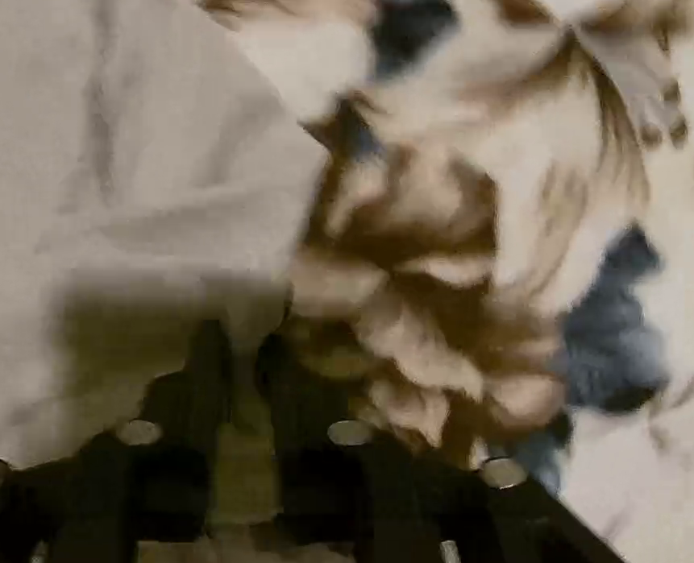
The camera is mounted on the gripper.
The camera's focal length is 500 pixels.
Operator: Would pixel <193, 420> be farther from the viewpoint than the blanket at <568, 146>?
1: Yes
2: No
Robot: 2: No
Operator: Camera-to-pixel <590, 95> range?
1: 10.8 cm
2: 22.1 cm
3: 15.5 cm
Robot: 3: 15.5 cm
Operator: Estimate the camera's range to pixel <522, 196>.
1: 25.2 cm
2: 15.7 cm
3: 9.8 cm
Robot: 2: 15.7 cm
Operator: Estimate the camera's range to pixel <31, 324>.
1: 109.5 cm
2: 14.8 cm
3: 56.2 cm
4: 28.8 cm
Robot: 2: 14.8 cm
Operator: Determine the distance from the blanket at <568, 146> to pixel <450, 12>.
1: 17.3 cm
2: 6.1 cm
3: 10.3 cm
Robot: 2: 6.1 cm
